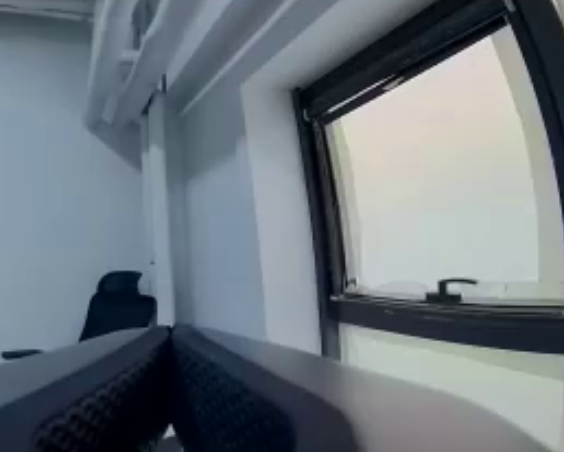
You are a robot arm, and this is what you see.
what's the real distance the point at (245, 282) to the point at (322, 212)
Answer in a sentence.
The point at (245, 282) and the point at (322, 212) sit about 0.41 meters from each other.

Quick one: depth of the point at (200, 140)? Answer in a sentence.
The point at (200, 140) lies at roughly 1.66 meters from the camera.

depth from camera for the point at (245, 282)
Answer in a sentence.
The distance from the camera to the point at (245, 282) comes out to 1.33 meters.

